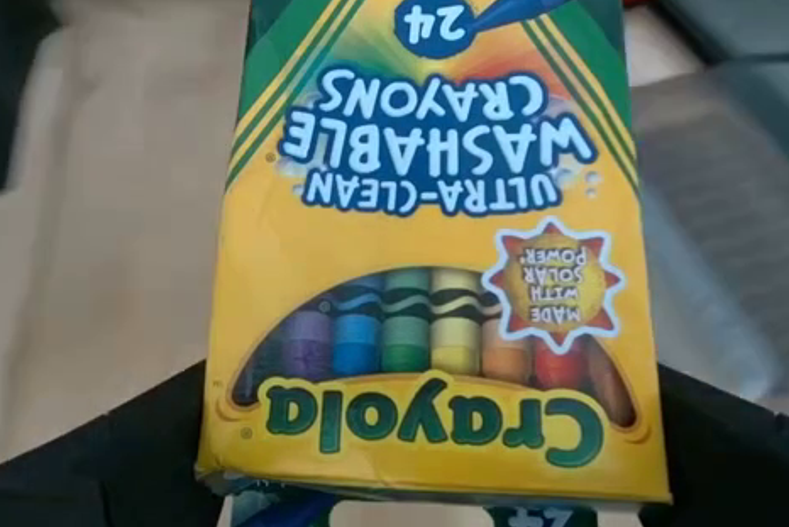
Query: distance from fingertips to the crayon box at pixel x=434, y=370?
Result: The gap between the jaw tips and the crayon box at pixel x=434, y=370 is about 29 mm.
